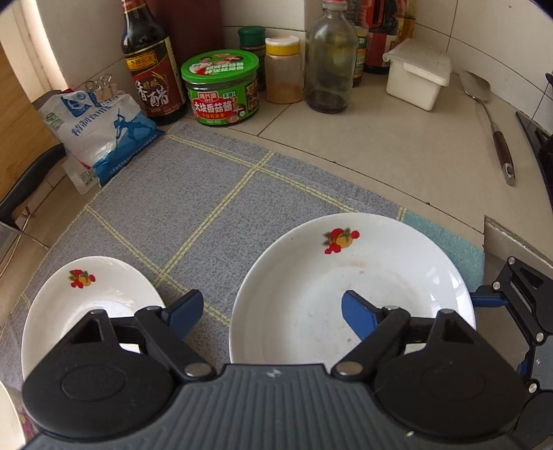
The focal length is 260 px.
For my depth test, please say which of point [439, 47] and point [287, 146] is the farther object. point [439, 47]
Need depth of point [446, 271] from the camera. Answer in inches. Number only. 6.5
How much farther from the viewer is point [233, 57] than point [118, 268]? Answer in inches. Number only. 4.2
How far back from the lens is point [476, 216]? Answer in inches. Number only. 9.2
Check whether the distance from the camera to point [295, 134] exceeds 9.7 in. yes
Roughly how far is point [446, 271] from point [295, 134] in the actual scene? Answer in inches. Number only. 9.3
